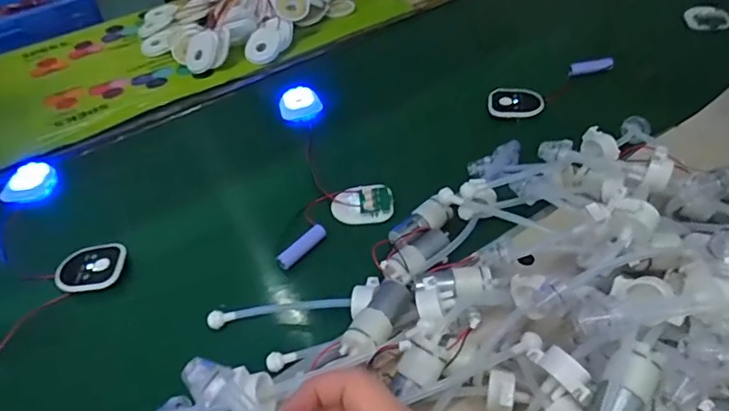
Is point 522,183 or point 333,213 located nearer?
point 522,183

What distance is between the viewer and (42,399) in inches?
17.87

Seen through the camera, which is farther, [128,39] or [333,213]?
[128,39]

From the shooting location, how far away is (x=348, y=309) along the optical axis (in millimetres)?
414

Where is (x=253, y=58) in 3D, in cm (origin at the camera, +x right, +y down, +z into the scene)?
(-15.0, -20.0, 73.9)

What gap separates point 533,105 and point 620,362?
36.7cm

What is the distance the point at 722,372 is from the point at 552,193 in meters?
0.21

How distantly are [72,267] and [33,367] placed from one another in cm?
8.9

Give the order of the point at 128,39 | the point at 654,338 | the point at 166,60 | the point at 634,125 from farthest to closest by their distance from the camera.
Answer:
the point at 128,39, the point at 166,60, the point at 634,125, the point at 654,338

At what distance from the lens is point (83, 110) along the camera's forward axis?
27.04 inches

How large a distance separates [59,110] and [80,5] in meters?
0.48

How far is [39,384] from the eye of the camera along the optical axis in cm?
45.6

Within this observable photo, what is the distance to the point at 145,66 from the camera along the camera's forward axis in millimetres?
763

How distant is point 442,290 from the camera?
15.93 inches

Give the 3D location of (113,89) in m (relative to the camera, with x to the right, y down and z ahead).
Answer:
(-0.334, -0.153, 0.722)

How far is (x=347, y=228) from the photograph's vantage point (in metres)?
0.51

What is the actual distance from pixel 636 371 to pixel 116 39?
2.789ft

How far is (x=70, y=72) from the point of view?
0.80 meters

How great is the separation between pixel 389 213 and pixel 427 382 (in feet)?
0.66

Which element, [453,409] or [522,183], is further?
[522,183]

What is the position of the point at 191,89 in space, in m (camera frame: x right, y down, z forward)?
(-0.226, -0.152, 0.711)

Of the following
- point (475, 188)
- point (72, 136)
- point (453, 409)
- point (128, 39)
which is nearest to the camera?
point (453, 409)

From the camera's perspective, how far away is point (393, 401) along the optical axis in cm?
24.6
